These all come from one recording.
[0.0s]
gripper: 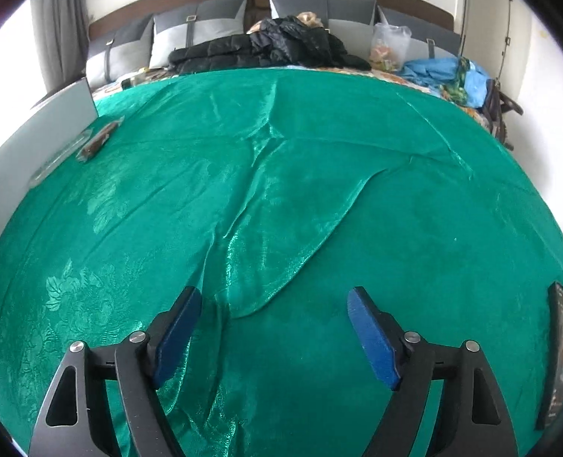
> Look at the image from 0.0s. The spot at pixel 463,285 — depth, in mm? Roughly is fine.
Somewhere near 119 mm.
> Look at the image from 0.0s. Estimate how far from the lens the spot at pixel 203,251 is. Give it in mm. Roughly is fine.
135 mm from the camera.
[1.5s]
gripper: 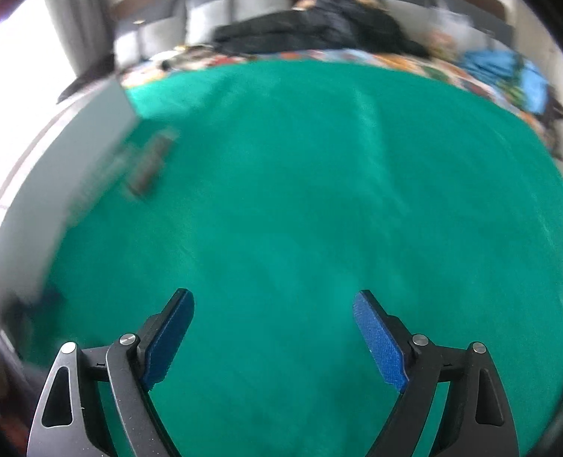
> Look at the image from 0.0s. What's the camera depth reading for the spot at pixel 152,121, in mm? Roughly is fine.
266 mm, roughly.
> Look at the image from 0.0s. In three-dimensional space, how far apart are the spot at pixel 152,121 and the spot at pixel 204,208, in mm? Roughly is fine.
219 mm
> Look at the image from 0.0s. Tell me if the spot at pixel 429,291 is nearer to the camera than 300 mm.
Yes.
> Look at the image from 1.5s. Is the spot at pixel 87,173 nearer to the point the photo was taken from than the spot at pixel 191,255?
No.
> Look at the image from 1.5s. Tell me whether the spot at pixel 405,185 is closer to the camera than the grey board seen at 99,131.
Yes.
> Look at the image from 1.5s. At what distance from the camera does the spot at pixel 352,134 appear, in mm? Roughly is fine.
226 mm from the camera.
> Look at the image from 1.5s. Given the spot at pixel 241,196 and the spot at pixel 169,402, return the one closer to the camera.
The spot at pixel 169,402 is in front.
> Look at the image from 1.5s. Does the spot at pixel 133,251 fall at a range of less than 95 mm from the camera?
No.
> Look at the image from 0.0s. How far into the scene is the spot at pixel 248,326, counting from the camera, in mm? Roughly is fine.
It's 108 mm away.
